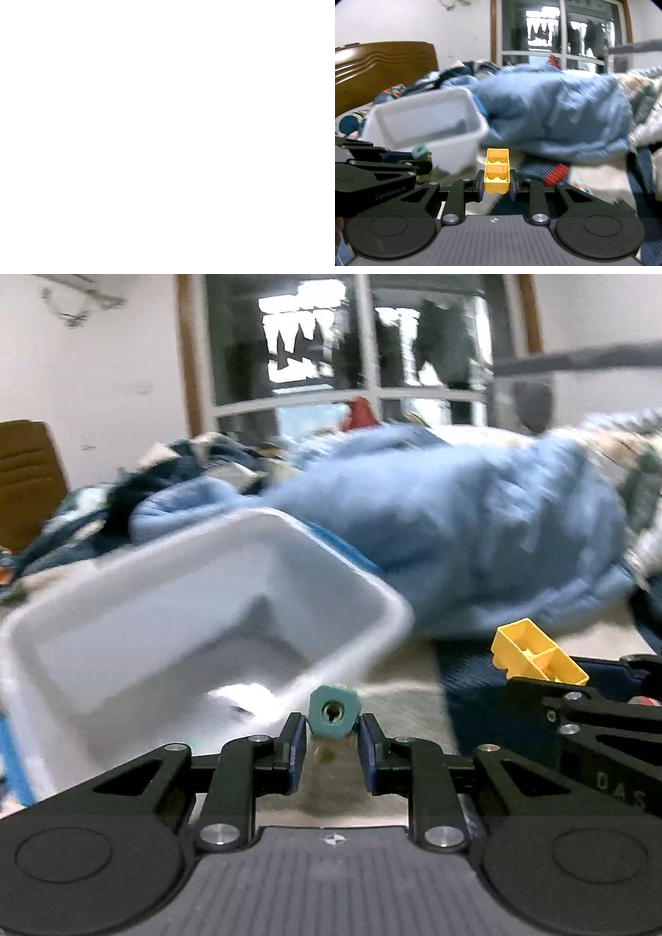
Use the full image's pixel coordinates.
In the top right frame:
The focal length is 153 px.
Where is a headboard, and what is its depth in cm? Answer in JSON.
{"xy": [382, 65], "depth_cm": 99.4}
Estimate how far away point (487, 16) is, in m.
1.880
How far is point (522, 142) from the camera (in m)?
0.385
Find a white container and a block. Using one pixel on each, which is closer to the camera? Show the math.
White container: at (421, 123), depth ≈ 39.4 cm
Block: at (497, 171), depth ≈ 13.1 cm
Comparison: 13.1 < 39.4
Closer: block
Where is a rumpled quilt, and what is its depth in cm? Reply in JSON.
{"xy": [549, 114], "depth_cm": 35.5}
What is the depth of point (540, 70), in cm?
47.0
